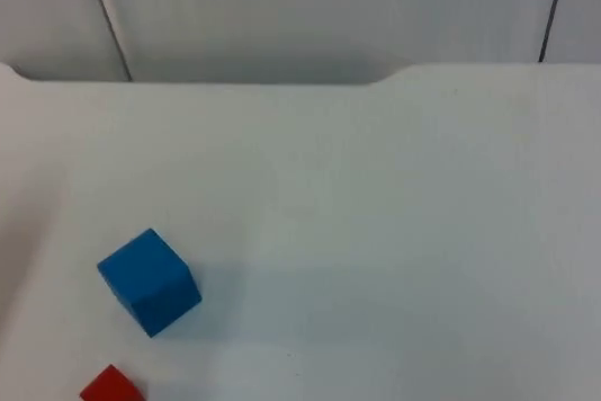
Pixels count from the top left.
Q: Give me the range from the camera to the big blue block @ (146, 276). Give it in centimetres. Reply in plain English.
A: The distance from the camera to the big blue block @ (146, 276) is 48.7 centimeters.
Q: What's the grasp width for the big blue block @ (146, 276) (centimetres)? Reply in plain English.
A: Measured across, the big blue block @ (146, 276) comes to 5.0 centimeters.
